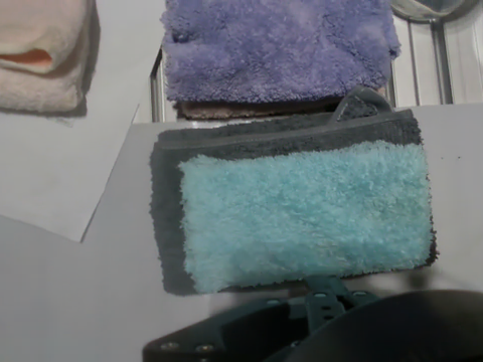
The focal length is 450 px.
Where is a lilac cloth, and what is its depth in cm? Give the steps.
Position in the image: (275, 45)
Edge pixels: (164, 51), (398, 51)
Span in pixels = 398 - 164 = 234 px
True span ≈ 15.9 cm
Distance from the camera = focal length · true span / span in pixels = 450 · 15.9 / 234 = 30.6 cm
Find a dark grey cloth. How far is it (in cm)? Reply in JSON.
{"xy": [166, 201], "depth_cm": 29.3}
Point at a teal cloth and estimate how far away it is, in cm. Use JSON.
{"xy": [305, 209], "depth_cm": 27.1}
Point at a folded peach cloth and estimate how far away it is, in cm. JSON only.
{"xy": [3, 50], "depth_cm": 30.3}
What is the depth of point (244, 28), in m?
0.29
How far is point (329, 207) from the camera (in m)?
0.27
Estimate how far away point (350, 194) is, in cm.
27.2
